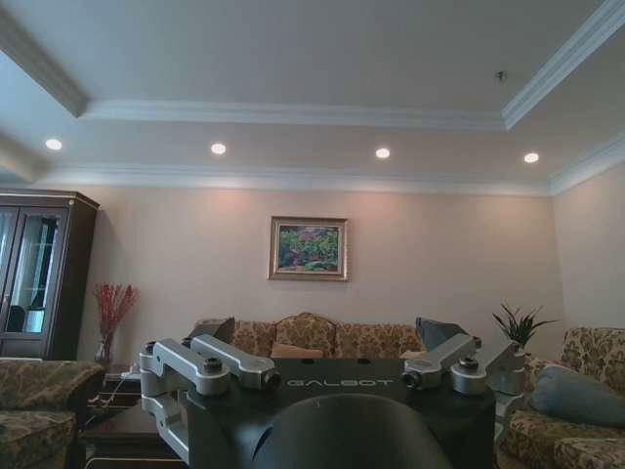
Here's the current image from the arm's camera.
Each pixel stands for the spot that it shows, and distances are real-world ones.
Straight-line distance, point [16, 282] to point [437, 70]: 3.9m.
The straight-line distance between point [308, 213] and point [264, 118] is 1.2m.
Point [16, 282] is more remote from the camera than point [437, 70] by 0.7m.
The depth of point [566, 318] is 3.8m.
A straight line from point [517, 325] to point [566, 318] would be 0.6m long.
